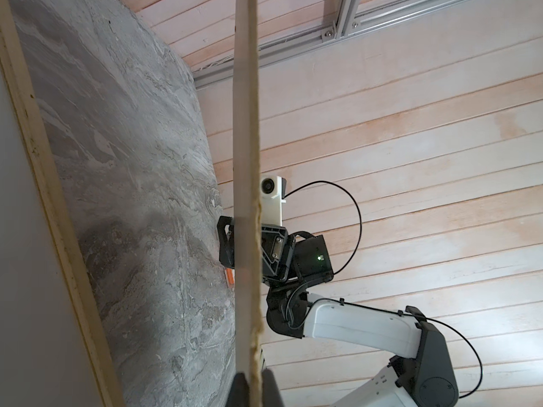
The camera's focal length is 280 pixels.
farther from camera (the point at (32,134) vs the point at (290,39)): the point at (290,39)
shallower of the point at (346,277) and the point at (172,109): the point at (172,109)
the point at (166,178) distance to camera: 18 inches
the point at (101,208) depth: 11 inches
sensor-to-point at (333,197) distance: 31 inches
